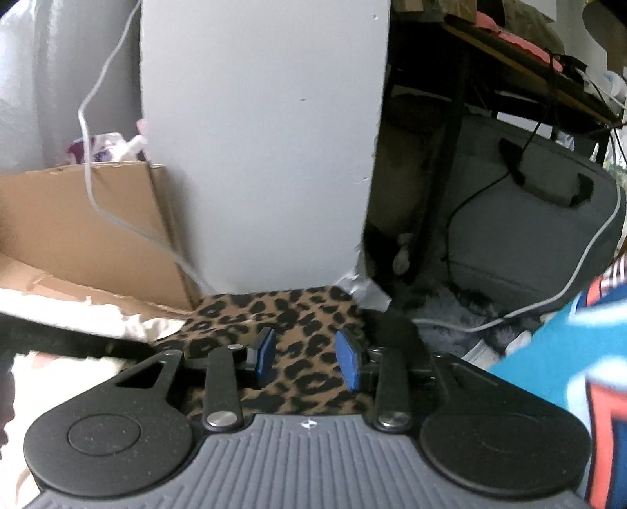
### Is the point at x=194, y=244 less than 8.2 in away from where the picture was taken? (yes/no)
No

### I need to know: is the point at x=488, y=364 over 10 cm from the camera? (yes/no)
Yes

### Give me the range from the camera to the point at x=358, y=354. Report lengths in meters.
0.095

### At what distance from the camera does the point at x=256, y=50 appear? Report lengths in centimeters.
19.7

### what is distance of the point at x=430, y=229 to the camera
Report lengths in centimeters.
43.1

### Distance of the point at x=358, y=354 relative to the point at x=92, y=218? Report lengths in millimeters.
375

